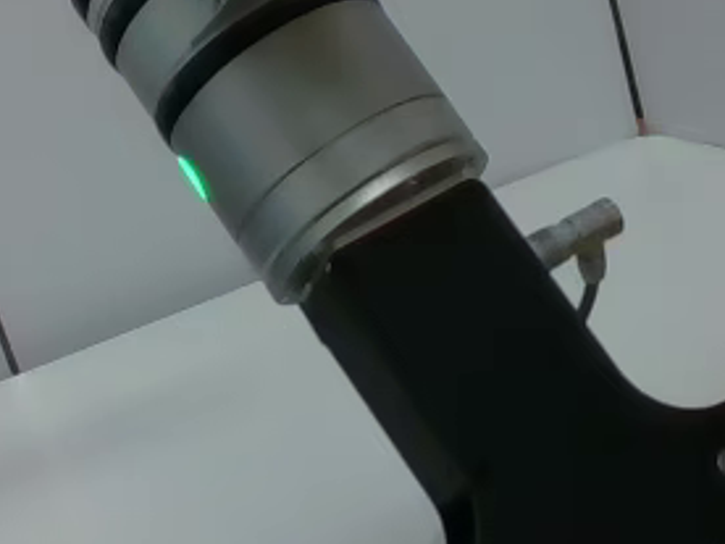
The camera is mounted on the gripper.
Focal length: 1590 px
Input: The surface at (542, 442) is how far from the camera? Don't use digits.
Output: thirty-one centimetres
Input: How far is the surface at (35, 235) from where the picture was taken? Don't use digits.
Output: eighty-nine centimetres
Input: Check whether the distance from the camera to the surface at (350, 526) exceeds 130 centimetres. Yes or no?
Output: no
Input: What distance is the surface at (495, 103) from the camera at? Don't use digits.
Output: ninety-five centimetres
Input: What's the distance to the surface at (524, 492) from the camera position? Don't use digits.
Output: thirty centimetres
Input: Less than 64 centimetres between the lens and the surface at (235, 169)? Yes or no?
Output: yes
